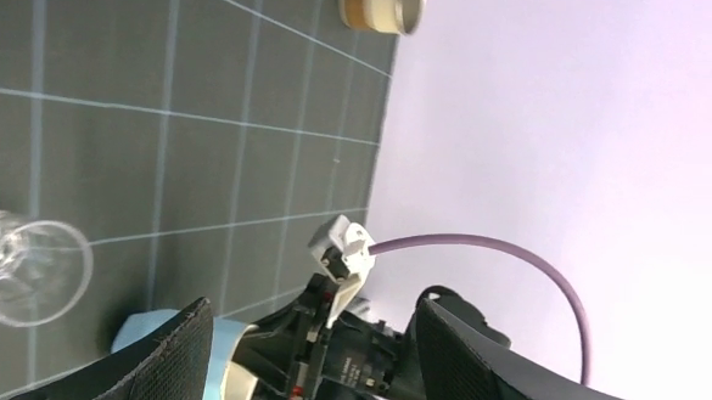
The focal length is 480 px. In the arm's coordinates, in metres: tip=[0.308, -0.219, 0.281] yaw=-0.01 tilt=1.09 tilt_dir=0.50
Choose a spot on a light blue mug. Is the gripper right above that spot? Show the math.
Light blue mug: at (223, 387)
Spot straight below the gripper: left of the image
Gap right in the image ≈ 0.099 m
Gap up in the image ≈ -0.169 m
Image right, in the arm's axes = (cos(yaw), sin(yaw)) = (cos(-0.01), sin(-0.01)) = (1.000, -0.010)
Image up, in the arm's axes = (-sin(yaw), cos(yaw)) = (0.010, 1.000)
Move = gap right * image right + gap up * image up = 0.099 * (1.000, -0.010) + (-0.169) * (0.010, 1.000) = (0.097, -0.170) m
Goal = tip + move = (0.308, -0.219) + (0.097, -0.170) = (0.405, -0.389) m
Length of the move = sqrt(0.097^2 + (-0.170)^2) = 0.196 m
Lined up (within 0.02 m)? 0.196 >= 0.02, so no
